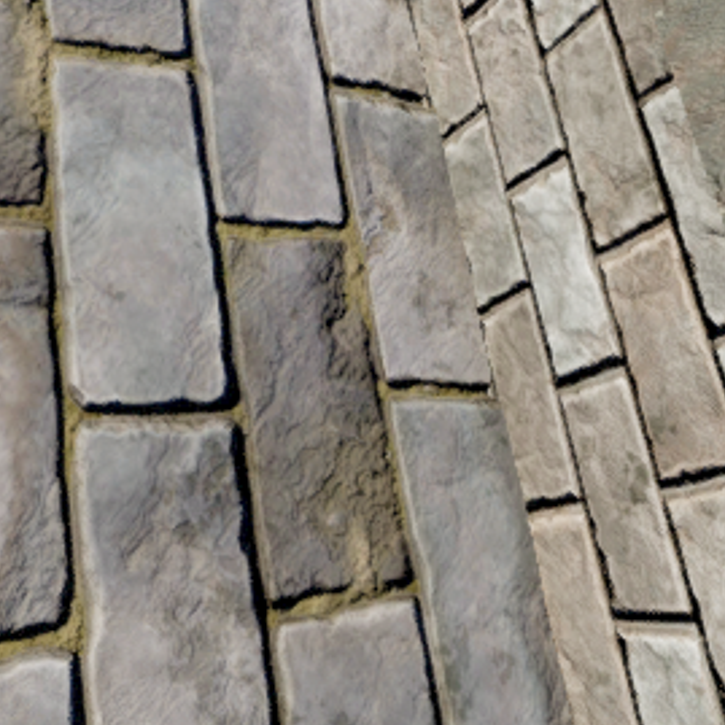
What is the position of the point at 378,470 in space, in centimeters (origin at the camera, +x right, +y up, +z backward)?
(2, -18, -150)

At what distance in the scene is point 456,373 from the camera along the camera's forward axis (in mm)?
1650

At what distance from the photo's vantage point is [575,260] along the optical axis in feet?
5.00

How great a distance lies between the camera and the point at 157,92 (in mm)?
1451

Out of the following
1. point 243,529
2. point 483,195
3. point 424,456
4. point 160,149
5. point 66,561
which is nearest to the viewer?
point 66,561

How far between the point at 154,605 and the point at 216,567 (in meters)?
0.11

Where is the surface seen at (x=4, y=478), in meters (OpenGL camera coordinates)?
(-0.50, -0.16, -1.14)

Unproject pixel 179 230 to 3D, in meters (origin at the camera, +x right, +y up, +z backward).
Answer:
(-0.31, 0.22, -1.39)

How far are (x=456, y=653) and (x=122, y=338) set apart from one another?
73 cm

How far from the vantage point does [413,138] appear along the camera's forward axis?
1762mm

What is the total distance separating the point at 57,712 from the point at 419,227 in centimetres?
106

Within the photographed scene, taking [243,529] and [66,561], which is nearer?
[66,561]

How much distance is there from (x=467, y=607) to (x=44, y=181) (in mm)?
977

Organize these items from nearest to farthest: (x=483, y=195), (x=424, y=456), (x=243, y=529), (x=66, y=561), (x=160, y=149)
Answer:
(x=66, y=561), (x=243, y=529), (x=160, y=149), (x=424, y=456), (x=483, y=195)

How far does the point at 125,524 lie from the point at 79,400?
0.64 ft

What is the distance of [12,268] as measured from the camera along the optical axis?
1.23 m

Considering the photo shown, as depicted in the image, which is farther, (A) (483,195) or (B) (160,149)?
(A) (483,195)

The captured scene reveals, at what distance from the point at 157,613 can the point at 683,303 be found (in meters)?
0.89

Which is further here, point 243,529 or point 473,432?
point 473,432

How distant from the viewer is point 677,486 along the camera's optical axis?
4.52 ft

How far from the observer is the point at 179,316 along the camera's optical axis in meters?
1.34

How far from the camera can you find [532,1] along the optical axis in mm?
1595

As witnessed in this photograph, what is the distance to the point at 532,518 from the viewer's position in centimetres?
162
